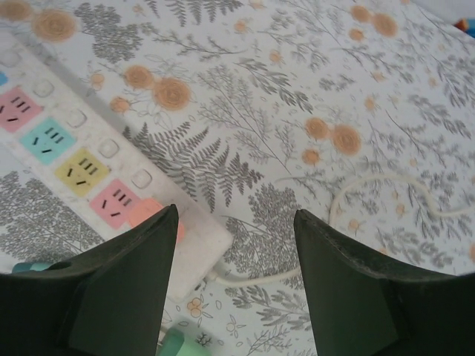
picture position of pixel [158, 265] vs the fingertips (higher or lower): Lower
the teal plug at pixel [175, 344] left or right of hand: Left
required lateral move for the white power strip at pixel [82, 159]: Left
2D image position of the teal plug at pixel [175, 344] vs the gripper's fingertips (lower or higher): Lower
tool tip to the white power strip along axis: 9.9 cm
